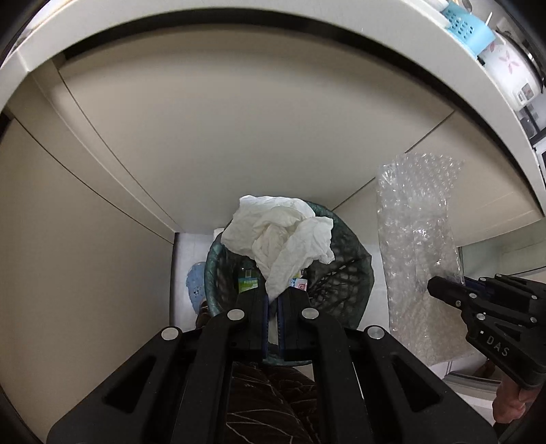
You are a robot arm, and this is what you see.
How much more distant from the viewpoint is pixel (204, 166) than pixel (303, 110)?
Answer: 10.4 cm
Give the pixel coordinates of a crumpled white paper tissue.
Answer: (280, 235)
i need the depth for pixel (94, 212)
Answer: 24.6 cm
